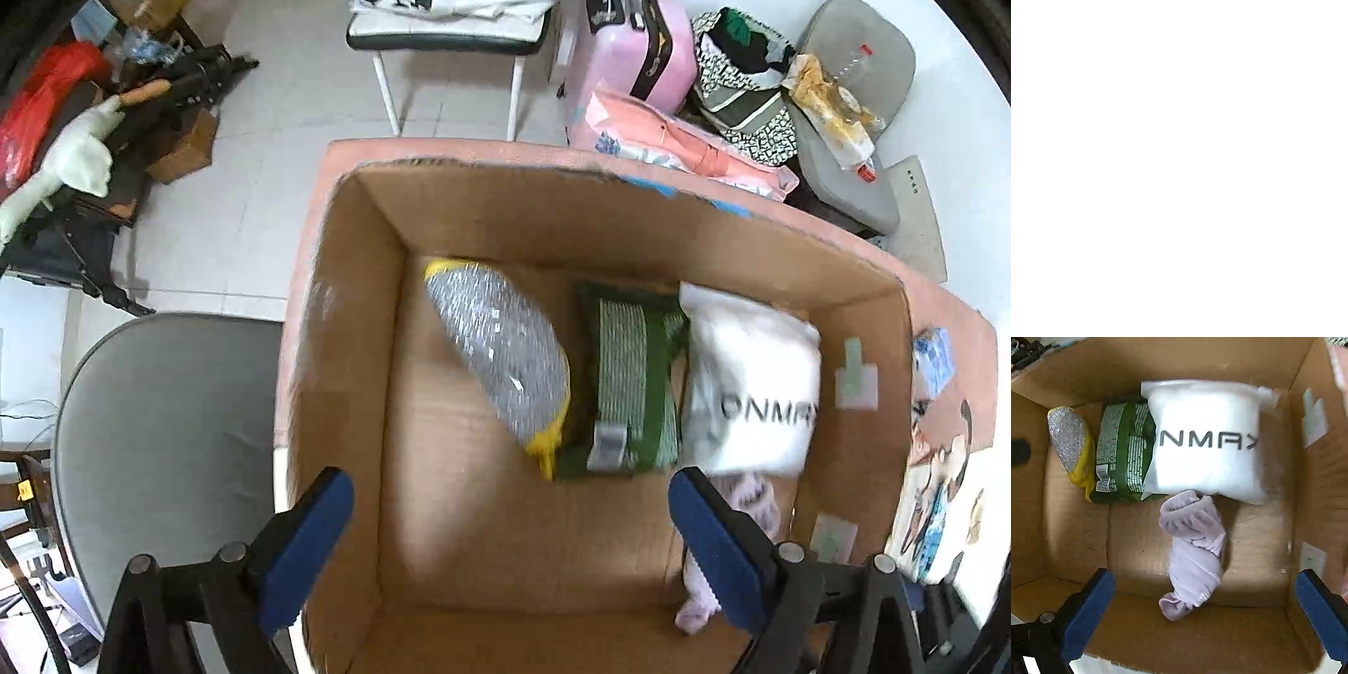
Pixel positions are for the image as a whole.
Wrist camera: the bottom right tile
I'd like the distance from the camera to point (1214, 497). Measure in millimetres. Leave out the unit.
212
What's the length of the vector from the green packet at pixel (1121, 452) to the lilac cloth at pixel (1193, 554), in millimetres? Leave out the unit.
114
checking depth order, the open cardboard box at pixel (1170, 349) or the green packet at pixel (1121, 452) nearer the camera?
open cardboard box
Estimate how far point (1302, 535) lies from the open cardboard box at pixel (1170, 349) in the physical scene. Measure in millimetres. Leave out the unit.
202
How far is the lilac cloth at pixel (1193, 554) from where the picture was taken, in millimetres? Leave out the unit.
174
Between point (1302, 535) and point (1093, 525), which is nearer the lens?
point (1302, 535)
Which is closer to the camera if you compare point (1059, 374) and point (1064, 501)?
point (1059, 374)
